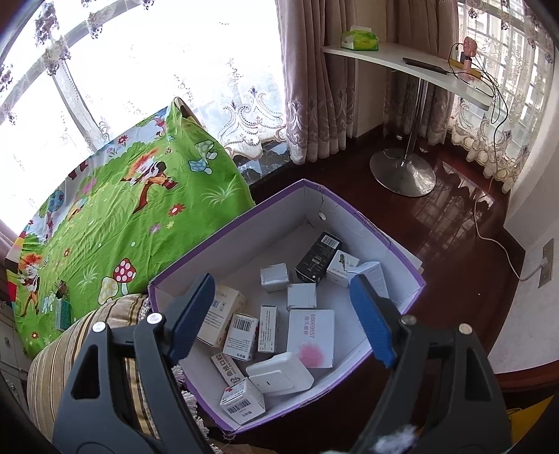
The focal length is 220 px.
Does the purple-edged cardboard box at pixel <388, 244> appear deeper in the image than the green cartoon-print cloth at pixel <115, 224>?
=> No.
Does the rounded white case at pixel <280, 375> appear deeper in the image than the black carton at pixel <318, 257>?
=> No.
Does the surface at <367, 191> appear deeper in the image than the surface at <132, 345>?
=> Yes.
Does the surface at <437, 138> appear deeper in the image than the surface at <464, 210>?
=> Yes.
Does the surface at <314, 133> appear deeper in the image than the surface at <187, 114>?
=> Yes.
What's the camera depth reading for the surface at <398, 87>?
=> ~42.3 inches.
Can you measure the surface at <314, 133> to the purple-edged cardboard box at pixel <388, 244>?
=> ~34.6 inches.
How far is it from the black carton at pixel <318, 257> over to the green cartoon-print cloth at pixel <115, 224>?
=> ~16.8 inches.
